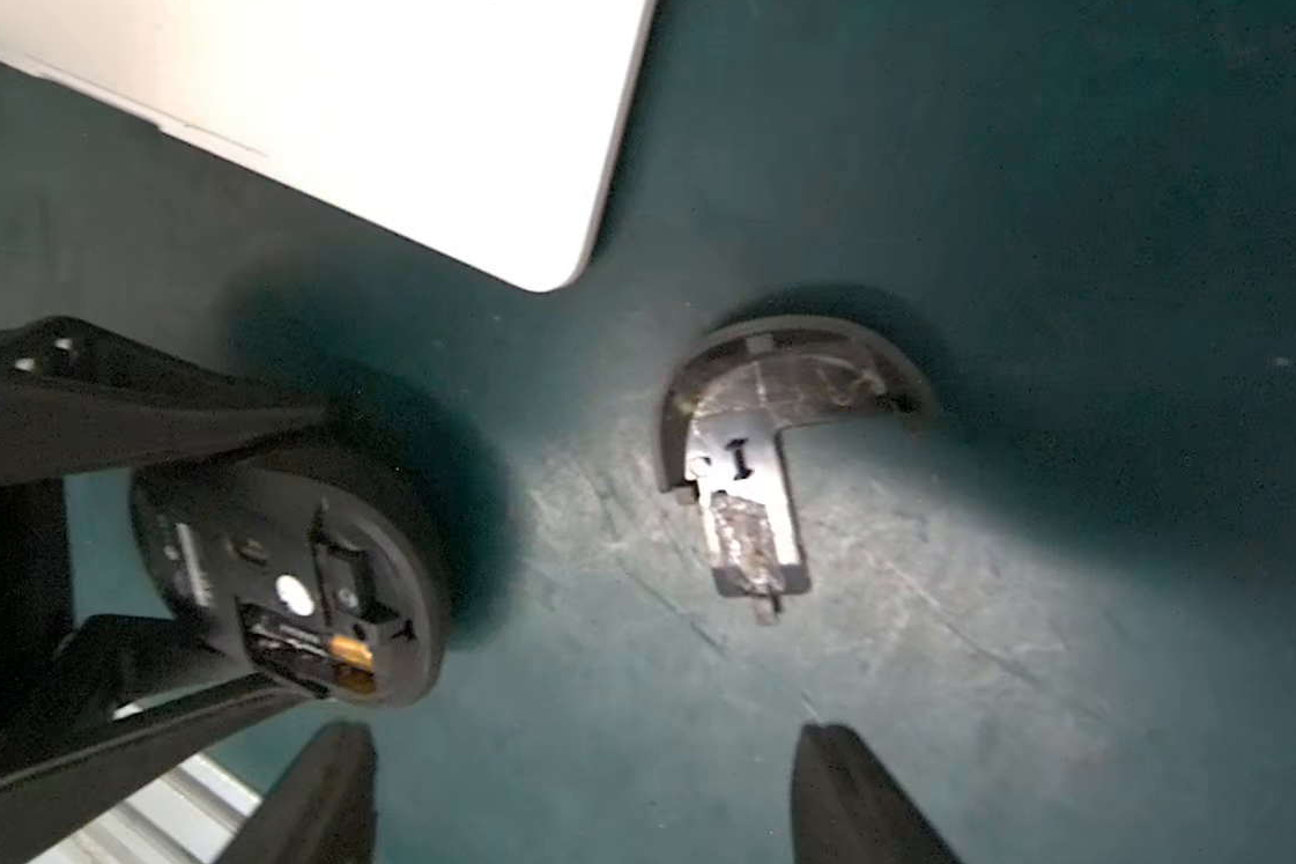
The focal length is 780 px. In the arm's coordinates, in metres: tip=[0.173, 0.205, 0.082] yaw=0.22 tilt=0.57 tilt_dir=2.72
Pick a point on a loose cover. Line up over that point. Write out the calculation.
Loose cover: pixel (753, 423)
Where the gripper would land: (729, 551)
Gap right in the picture ≈ 0.004 m
Gap up in the picture ≈ 0.026 m
Picture right, in the arm's axes = (cos(yaw), sin(yaw)) = (cos(0.22), sin(0.22)) = (0.976, 0.218)
Picture up, in the arm's axes = (-sin(yaw), cos(yaw)) = (-0.218, 0.976)
Move = gap right × picture right + gap up × picture up = 0.004 × (0.976, 0.218) + 0.026 × (-0.218, 0.976) = (-0.002, 0.026) m
Target = tip + move = (0.173, 0.205) + (-0.002, 0.026) = (0.171, 0.231) m
Distance to move = √((-0.002)² + 0.026²) = 0.026 m
Lined up already (within 0.02 m)? 0.026 ≥ 0.02, so no
